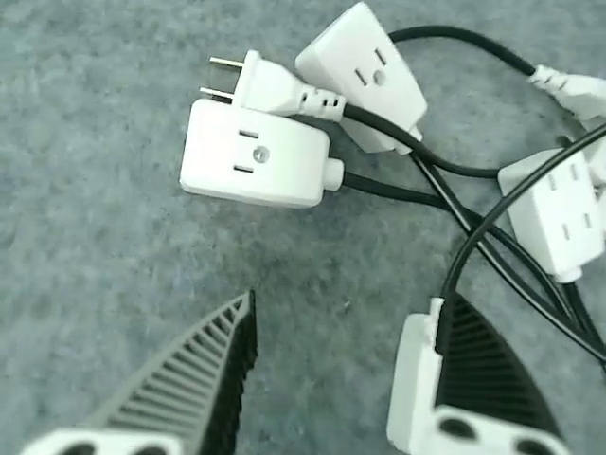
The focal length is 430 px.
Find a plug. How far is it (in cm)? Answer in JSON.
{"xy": [247, 155], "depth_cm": 14.5}
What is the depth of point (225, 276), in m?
0.157
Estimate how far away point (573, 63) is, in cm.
22.0
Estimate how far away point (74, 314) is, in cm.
14.2
